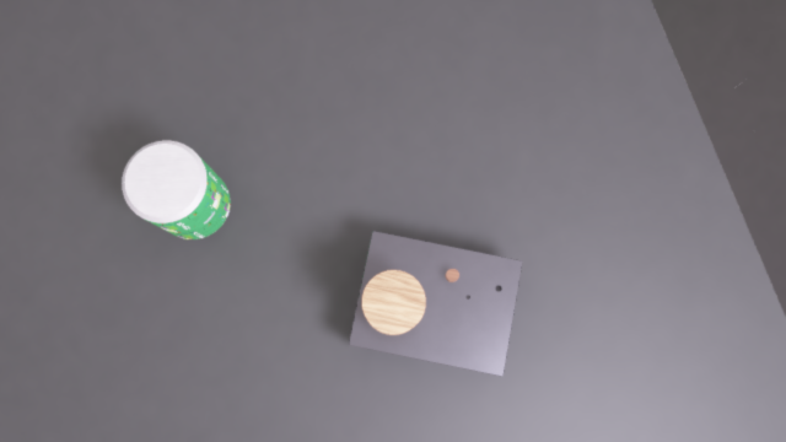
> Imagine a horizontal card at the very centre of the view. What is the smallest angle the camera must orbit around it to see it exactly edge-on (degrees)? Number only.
80
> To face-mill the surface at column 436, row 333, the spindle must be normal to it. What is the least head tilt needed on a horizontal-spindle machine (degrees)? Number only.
90
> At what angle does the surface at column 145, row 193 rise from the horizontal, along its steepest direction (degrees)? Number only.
0
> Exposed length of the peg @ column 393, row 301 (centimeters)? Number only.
6.4
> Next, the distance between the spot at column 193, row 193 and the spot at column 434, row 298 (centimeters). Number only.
23.6
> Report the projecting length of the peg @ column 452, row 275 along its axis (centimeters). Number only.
1.2
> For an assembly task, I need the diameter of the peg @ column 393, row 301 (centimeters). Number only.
5.3
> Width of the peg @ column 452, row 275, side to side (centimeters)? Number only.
1.2
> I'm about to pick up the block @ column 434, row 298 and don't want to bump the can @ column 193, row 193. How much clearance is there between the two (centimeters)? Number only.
14.9
